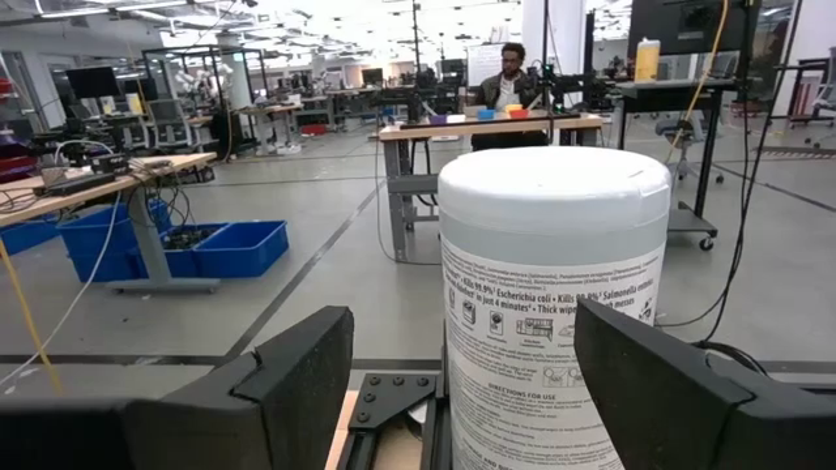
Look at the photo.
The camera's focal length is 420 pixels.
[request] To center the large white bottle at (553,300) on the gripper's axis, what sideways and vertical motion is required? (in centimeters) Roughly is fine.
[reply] right by 4 centimeters, down by 3 centimeters
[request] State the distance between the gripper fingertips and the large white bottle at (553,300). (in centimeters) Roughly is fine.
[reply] 8 centimeters
